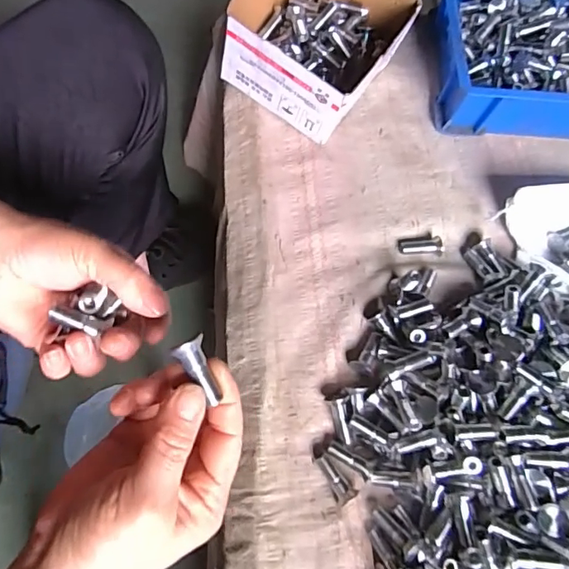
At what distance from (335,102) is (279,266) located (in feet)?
0.489

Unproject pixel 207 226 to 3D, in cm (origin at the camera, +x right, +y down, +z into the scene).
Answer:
(-11.5, -8.9, 73.4)

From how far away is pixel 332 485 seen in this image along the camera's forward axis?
1.307 feet

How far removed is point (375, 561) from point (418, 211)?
0.928ft

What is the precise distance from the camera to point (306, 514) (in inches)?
15.48

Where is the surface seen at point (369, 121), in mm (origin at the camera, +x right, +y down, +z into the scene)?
(85, -168, 503)

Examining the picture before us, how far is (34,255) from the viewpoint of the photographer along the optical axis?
26.4 cm

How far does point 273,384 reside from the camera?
412 mm

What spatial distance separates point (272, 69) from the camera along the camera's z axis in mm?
428

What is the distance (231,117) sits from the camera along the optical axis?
486 millimetres

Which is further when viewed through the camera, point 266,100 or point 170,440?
point 266,100

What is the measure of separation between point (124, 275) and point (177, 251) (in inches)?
16.43

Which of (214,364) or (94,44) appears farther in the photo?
(94,44)

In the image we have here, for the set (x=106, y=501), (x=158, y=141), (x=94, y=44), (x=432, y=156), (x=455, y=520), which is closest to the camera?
(x=106, y=501)

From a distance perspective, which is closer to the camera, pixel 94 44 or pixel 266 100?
pixel 94 44

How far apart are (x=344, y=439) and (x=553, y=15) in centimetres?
46.8

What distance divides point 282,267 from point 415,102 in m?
0.237

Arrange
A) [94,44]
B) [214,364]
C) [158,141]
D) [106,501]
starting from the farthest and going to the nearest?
[158,141] > [94,44] > [214,364] > [106,501]

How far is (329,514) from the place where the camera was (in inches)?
15.53

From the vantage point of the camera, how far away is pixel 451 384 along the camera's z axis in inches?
16.18

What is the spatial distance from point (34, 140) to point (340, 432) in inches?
12.78

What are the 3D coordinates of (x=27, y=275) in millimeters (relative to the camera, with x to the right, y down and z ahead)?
(-142, -6, 270)

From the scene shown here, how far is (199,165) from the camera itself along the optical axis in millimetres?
735
